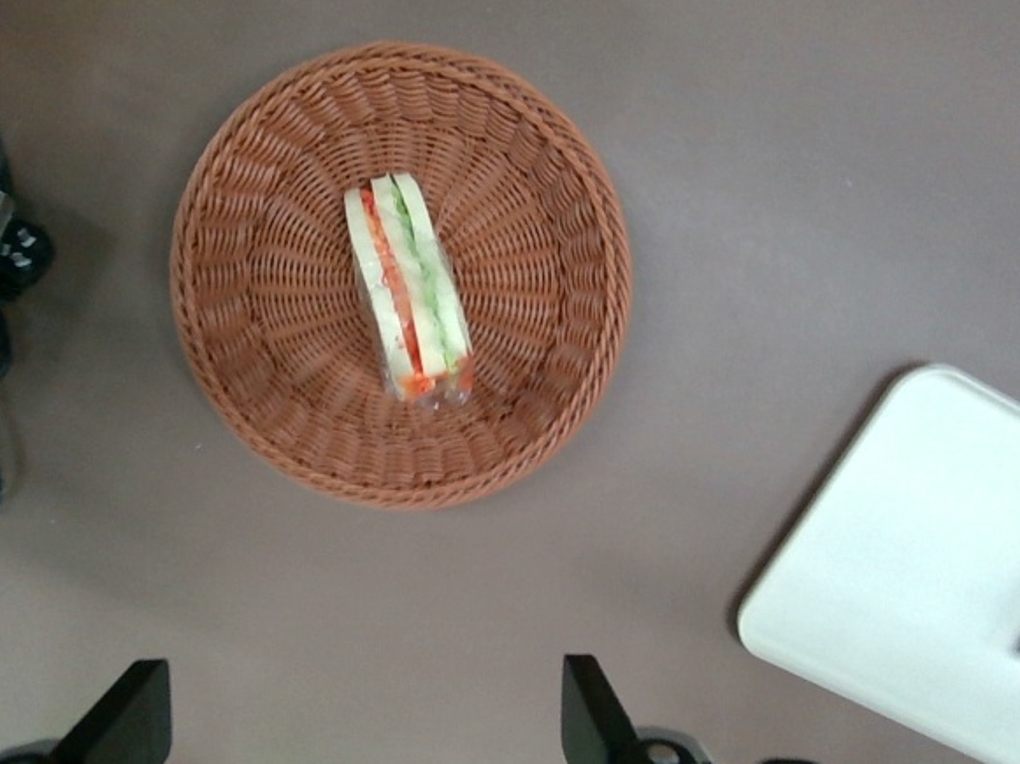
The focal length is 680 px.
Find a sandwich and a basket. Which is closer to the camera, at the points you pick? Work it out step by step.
Sandwich: pixel (408, 290), depth ≈ 38.7 cm
Basket: pixel (250, 178), depth ≈ 43.7 cm
Comparison: 38.7 < 43.7
Closer: sandwich
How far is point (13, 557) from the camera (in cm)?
54.5
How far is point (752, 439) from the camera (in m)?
0.515
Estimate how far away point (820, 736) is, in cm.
58.5
